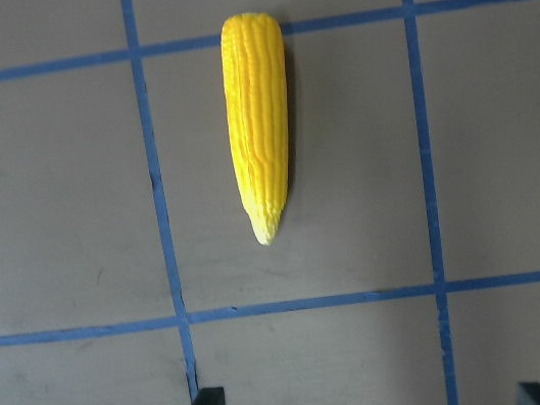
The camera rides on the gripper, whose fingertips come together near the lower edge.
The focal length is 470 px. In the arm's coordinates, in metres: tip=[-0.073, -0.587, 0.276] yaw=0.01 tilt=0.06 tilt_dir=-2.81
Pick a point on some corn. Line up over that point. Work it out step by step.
Corn: pixel (252, 45)
Going straight down, the gripper lands at: (359, 250)
Error right in the picture ≈ -0.084 m
Error up in the picture ≈ 0.175 m
Picture right, in the arm's axes = (cos(yaw), sin(yaw)) = (cos(0.01), sin(0.01)) = (1.000, 0.010)
Picture up, in the arm's axes = (-sin(yaw), cos(yaw)) = (-0.010, 1.000)
Move = error right · picture right + error up · picture up = -0.084 · (1.000, 0.010) + 0.175 · (-0.010, 1.000) = (-0.086, 0.174) m
Target = tip + move = (-0.073, -0.587) + (-0.086, 0.174) = (-0.159, -0.413) m
Distance to move = √((-0.086)² + 0.174²) = 0.194 m
Lined up to begin with (within 0.02 m)? 0.194 ≥ 0.02, so no
